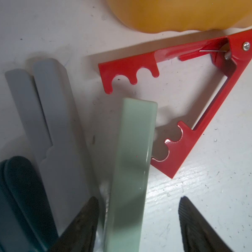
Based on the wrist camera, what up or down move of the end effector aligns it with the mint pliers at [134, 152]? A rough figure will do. 2cm up.
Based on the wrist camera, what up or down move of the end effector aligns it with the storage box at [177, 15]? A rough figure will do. 11cm up.
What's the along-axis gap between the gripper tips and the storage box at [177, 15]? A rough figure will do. Approx. 6cm.
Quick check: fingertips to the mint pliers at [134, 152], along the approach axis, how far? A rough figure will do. Approx. 2cm.
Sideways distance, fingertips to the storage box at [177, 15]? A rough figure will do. 3cm right.
